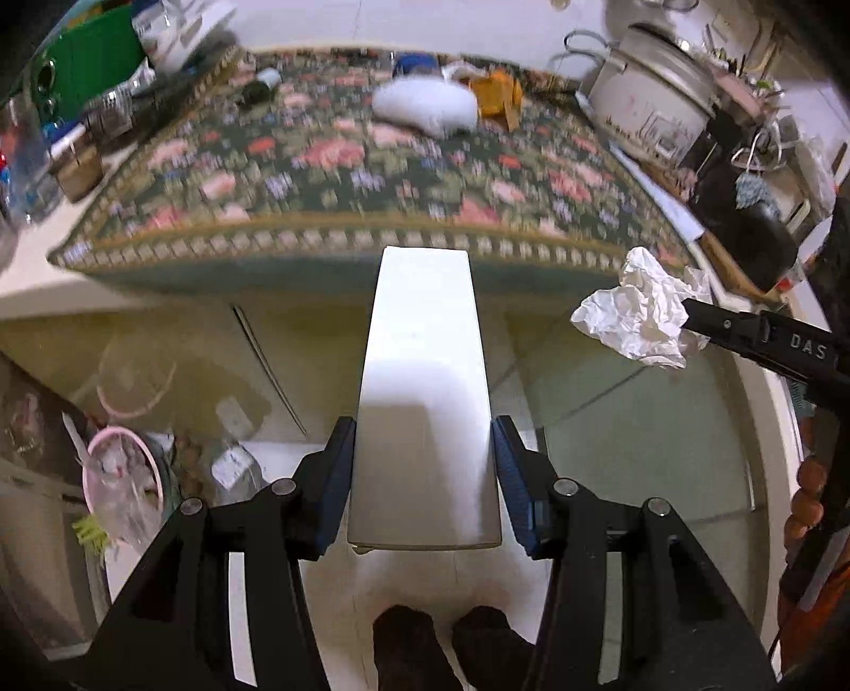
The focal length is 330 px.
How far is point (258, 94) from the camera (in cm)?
28.4
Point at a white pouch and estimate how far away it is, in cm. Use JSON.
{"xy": [425, 107], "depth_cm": 27.0}
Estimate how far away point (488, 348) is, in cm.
38.4
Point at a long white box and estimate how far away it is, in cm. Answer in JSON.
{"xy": [425, 383], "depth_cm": 12.9}
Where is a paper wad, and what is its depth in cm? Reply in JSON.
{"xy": [643, 309], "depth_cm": 14.8}
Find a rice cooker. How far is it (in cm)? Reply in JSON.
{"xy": [648, 107], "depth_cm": 35.8}
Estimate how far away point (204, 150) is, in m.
0.239
